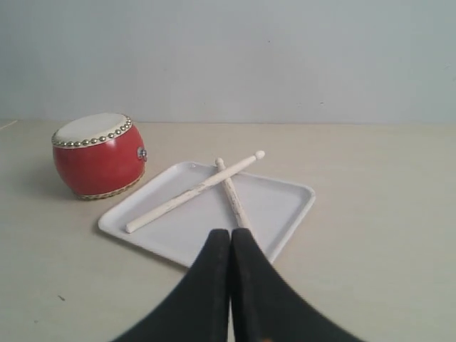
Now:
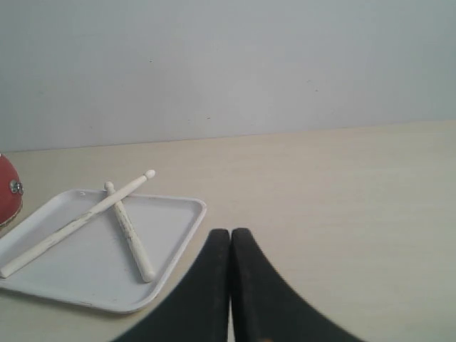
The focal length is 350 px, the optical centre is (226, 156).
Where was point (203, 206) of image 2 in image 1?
[312, 194]
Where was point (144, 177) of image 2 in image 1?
[254, 157]
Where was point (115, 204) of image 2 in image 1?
[225, 180]
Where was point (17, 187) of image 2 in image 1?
[143, 153]
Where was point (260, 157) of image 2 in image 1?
[379, 149]
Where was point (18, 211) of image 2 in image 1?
[141, 175]
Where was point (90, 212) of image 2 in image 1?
[203, 185]
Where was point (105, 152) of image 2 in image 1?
[217, 129]
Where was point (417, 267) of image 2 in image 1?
out of view
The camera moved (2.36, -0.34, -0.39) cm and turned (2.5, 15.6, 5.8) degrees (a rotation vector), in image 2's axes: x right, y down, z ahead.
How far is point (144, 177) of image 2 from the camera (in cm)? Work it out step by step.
Same point in image 1: (254, 157)
Lens distortion: small
With the camera's turn undone = (254, 157) rotated by (-2.5, -15.6, -5.8) degrees = (159, 175)
Disparity in x = 159 - 144 = 15 px
Pixels from centre = 159 - 226 = -67 px
Depth = (focal length * move right - pixels from centre * move ahead) / disparity = (350 * 2.36 - (-67) * (-0.39)) / 15 = (826 - 26.13) / 15 = 799.87 / 15 = 53.3 cm
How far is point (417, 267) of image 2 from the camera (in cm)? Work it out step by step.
Same point in image 1: out of view, so can't triangulate
Depth ~ 37.2 cm
